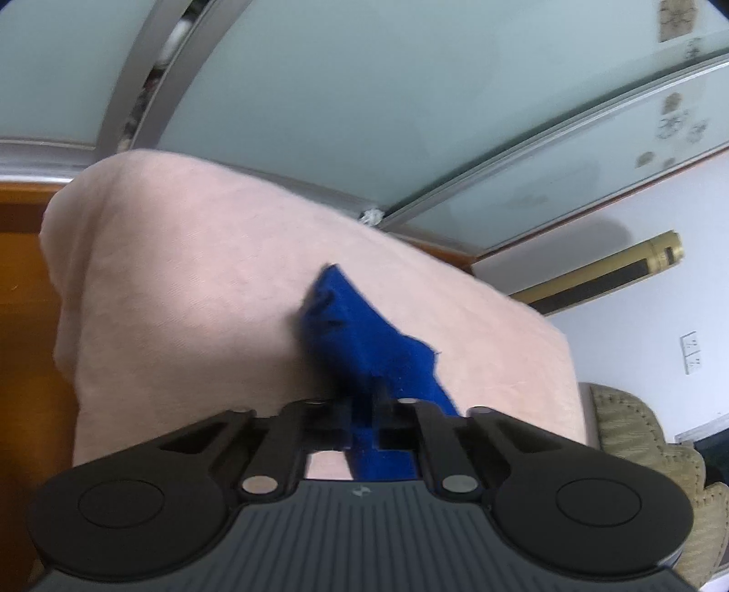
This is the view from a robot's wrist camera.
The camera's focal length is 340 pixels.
How far is the spot at 513,254 from where the picture was taken? No need to be exact. Spell it out. One thousand four hundred sixty-six millimetres
How far is it from the spot at 420,185 over to the spot at 338,566? No need to be exact. Spell it out. Eight hundred ninety-three millimetres
What is the Euclidean distance between the spot at 401,492 and the spot at 404,94? No need to be exact. Spell it out. Six hundred seven millimetres
How far away from the viewer does the spot at 297,410 sit? No need to be exact. Spell it out. Ninety-two millimetres
Is the spot at 404,94 less than 1000 millimetres from the camera? Yes
Can you tell how far the spot at 532,448 is from the camera? No need to be exact. Spell it out. Seventy-three millimetres
How far away from the viewer does the spot at 401,492 sit? No need to be exact. Spell it out. Fifty-eight millimetres
